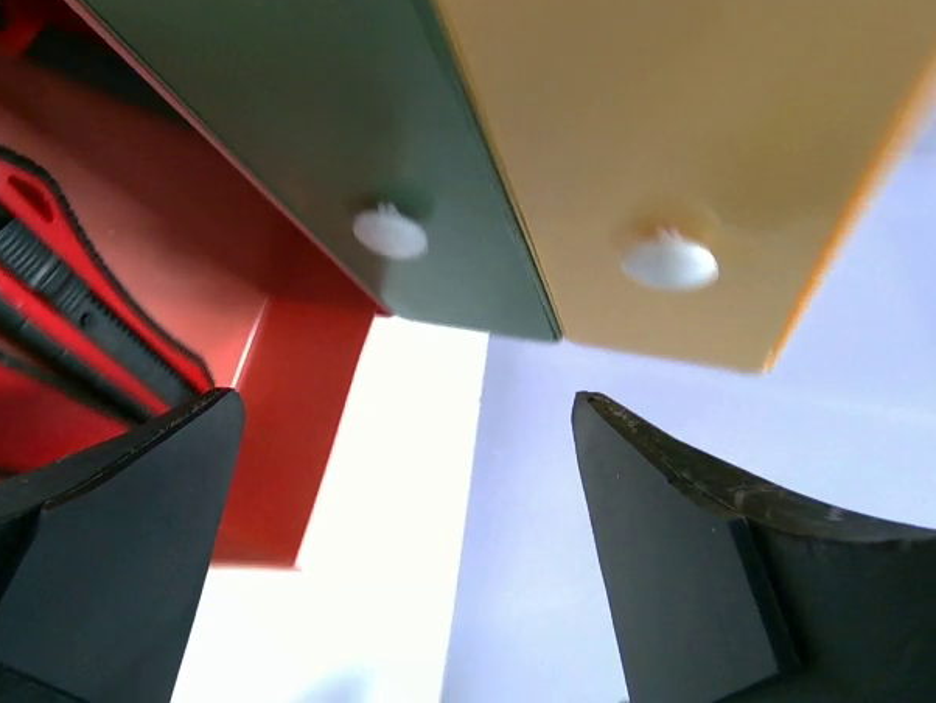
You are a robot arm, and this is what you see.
[INFO] distance, fingertips to the yellow drawer @ (x=720, y=100): 9 cm.
[INFO] fingers closest to the green drawer @ (x=311, y=61) or the white knob @ (x=392, y=235): The white knob.
